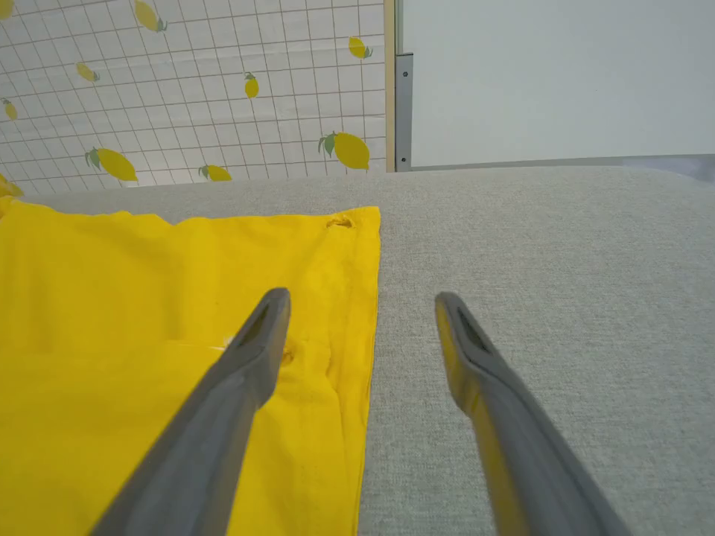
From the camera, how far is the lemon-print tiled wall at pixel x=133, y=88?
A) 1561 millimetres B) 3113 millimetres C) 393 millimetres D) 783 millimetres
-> D)
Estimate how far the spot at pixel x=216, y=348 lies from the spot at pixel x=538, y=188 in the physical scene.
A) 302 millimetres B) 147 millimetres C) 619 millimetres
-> A)
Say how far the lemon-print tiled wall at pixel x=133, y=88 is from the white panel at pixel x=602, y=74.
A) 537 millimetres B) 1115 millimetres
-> B)
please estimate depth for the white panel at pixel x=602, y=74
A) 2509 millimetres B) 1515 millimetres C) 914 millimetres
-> C)
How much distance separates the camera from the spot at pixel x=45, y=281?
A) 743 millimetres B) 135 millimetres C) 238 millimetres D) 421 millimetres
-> C)
